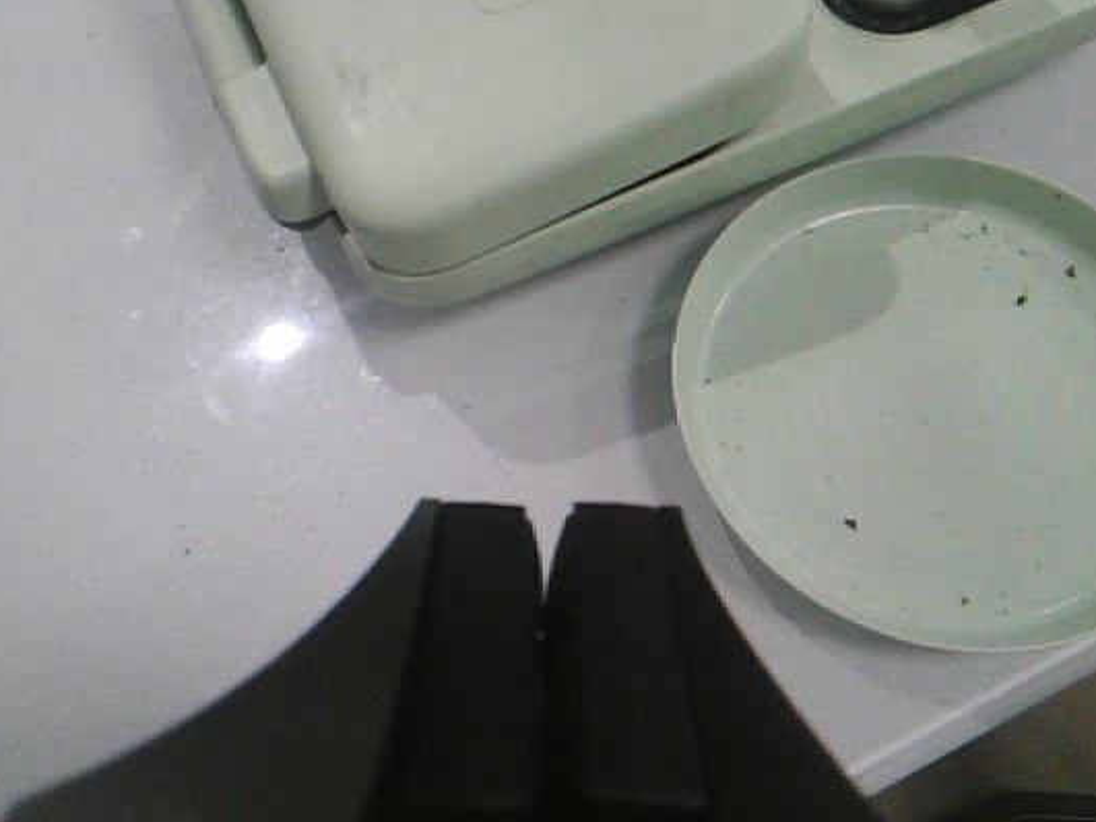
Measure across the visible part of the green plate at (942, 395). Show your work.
Real span ≈ 18.3 cm
Edges: (941, 157), (941, 649)
Span in the image = 649 − 157 = 492 px
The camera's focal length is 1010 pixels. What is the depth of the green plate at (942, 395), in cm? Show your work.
Depth = focal length × real span / span in the image = 1010 × 18.3 / 492 = 37.6 cm
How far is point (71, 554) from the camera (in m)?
0.36
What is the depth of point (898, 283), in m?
0.39
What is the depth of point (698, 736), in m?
0.08
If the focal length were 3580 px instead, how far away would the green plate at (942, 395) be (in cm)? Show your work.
Depth = focal length × real span / span in the image = 3580 × 18.3 / 492 = 133.2 cm
